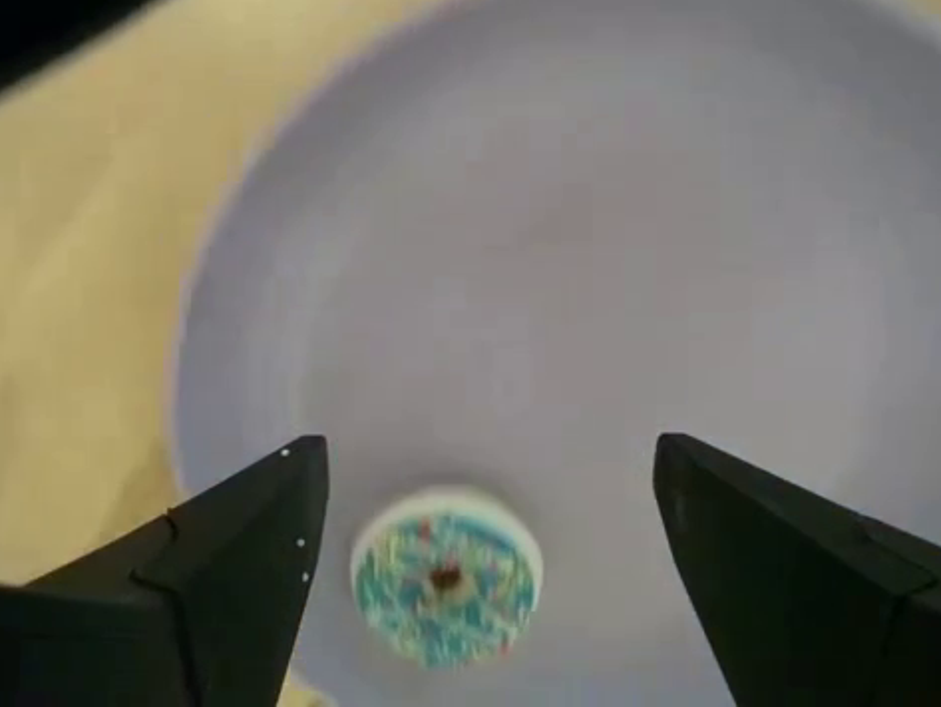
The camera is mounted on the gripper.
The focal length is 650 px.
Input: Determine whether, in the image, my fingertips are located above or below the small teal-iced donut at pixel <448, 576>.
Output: above
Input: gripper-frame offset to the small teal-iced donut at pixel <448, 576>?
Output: left by 0.8 cm, down by 5.1 cm, forward by 3.5 cm
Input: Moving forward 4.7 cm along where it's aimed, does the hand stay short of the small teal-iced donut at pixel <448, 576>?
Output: no
